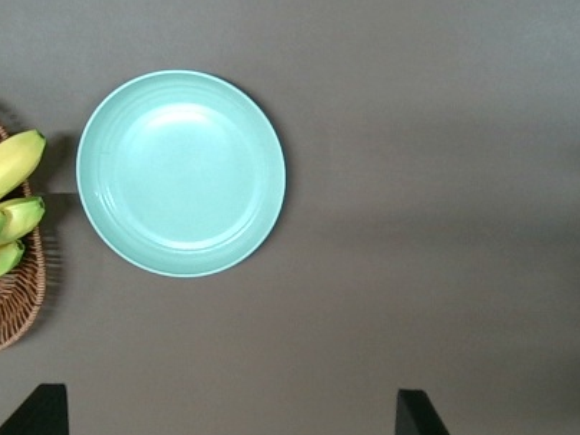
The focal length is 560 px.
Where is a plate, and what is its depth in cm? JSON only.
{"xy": [180, 157], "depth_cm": 54.0}
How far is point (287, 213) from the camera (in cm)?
55.4
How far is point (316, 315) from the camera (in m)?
0.58
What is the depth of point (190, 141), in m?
0.54
